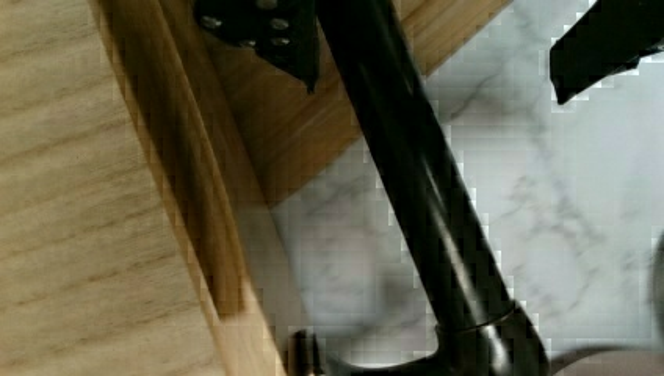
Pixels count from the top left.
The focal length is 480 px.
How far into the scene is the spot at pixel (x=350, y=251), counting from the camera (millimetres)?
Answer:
Maybe 223 millimetres.
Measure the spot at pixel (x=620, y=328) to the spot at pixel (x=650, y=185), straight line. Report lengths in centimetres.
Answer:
I'd say 6.9 centimetres.
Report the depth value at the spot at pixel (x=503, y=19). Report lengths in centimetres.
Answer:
The depth is 23.2 centimetres.
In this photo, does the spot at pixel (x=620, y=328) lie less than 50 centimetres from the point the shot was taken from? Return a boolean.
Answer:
true
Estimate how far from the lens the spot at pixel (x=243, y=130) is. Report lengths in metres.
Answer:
I'd say 0.213 metres.
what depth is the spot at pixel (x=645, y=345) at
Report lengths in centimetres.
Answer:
Depth: 22.6 centimetres.
